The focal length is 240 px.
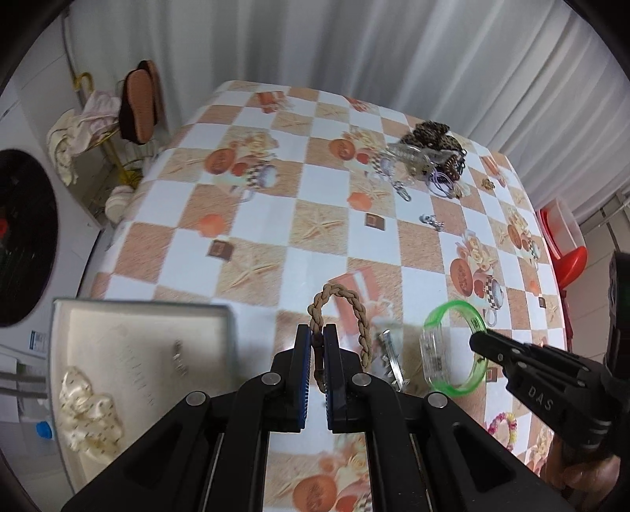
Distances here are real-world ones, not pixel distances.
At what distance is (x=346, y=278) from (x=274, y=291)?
0.074 m

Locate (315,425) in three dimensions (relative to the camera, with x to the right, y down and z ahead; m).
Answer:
(-0.002, 0.138, 0.183)

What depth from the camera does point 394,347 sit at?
0.225 m

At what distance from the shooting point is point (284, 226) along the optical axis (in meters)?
0.258

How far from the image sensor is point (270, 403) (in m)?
0.068

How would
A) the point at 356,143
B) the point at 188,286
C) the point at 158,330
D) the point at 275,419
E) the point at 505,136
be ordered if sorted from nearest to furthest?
the point at 275,419 < the point at 158,330 < the point at 188,286 < the point at 356,143 < the point at 505,136

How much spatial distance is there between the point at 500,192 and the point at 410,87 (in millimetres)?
383

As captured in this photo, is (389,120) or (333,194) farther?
(389,120)

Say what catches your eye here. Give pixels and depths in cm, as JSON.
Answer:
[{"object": "silver clip", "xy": [390, 355], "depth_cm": 22.1}]

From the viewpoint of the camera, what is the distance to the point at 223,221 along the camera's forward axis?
0.245m

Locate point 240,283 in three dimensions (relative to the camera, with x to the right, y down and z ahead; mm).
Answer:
(-74, 14, 223)

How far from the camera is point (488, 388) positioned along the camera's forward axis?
0.220 meters

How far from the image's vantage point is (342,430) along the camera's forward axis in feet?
0.206

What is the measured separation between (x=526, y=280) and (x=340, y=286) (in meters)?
0.384

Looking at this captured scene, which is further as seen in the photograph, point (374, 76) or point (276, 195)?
point (374, 76)

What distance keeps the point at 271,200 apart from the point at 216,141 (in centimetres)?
14.3

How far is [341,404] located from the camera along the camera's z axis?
0.067 m

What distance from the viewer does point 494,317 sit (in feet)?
0.859
